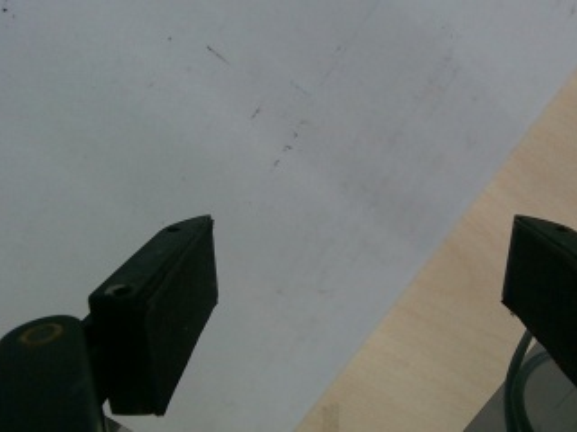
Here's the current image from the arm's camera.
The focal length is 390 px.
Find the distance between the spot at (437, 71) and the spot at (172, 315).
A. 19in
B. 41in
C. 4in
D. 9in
D

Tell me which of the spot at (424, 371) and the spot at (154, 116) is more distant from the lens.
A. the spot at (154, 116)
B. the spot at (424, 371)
B

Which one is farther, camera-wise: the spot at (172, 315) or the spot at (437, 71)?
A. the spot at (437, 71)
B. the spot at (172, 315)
A

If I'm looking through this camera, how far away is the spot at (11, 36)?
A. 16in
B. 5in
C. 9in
C

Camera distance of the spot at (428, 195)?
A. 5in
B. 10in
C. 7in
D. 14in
B

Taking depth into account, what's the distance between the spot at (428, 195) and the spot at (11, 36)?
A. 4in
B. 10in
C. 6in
B

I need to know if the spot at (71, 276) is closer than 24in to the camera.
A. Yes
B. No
A

